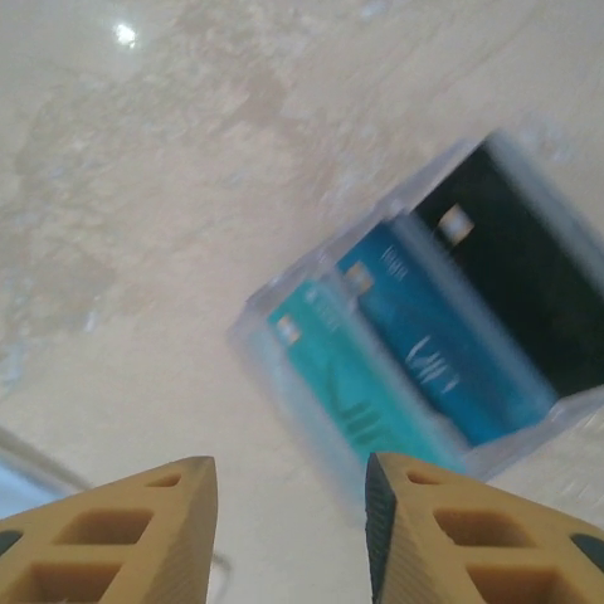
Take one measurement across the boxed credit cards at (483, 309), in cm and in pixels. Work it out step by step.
Actual span ≈ 14.3 cm
Endpoints: (303, 443), (592, 228)
Apparent span = sqrt((592 - 303)^2 + (443 - 228)^2) = 360 px
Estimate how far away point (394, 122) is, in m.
0.25
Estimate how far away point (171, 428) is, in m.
0.23
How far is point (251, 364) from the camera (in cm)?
23.2
